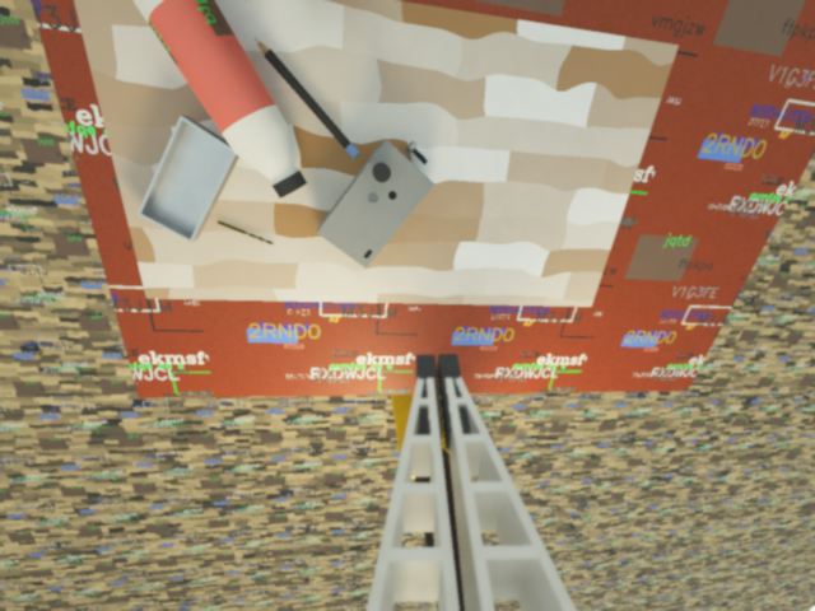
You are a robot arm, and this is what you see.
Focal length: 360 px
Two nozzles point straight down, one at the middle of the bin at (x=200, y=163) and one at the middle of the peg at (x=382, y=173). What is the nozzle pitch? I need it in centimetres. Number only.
18.1
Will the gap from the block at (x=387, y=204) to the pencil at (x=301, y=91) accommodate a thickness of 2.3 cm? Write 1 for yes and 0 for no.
0
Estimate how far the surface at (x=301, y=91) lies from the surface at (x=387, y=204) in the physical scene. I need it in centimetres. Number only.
12.5
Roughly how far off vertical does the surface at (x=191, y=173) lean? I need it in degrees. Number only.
90
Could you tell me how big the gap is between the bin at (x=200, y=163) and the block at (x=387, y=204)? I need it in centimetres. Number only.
9.5
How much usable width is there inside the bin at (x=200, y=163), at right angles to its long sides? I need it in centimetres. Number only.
4.6
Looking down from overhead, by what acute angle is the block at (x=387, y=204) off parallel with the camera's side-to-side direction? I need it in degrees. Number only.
50
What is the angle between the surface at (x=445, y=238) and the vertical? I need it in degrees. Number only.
90
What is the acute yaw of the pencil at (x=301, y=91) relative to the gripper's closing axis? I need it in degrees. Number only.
50
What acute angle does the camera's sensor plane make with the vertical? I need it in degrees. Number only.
63
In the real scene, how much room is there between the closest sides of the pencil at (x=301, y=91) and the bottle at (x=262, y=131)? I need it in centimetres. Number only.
1.6
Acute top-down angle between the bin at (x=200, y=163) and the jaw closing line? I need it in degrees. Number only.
53
